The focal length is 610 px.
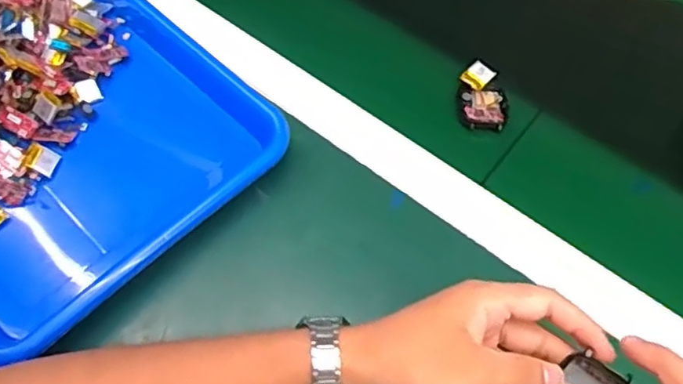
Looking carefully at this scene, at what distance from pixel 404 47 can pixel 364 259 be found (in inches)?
27.07

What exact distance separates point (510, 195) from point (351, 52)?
2.141ft

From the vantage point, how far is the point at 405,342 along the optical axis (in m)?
0.325

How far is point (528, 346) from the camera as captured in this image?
0.359 m

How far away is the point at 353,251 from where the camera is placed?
0.430 meters

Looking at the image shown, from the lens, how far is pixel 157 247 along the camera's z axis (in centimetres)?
38.4

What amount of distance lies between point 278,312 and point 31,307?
15.8 centimetres

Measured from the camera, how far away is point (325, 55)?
3.499 feet

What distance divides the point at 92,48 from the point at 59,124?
73 millimetres

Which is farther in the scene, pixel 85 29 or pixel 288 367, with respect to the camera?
pixel 85 29

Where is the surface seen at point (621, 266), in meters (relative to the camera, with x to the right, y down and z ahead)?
(0.205, 0.054, 0.467)

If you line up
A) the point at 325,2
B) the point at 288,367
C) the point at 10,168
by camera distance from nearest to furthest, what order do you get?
the point at 288,367, the point at 10,168, the point at 325,2

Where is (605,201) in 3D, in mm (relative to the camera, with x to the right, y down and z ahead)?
(195, 7, 469)

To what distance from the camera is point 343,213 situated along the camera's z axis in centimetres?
43.2

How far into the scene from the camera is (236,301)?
16.10 inches

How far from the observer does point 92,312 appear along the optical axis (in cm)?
36.5

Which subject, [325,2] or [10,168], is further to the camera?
[325,2]

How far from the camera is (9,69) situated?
42.9cm

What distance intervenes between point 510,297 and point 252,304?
0.168 m

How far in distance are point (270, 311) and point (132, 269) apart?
9.6cm

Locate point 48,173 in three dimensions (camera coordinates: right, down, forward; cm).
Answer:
(-21.0, -1.3, 42.3)

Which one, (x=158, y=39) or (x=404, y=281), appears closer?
(x=404, y=281)

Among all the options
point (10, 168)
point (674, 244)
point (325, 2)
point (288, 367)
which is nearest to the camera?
point (288, 367)
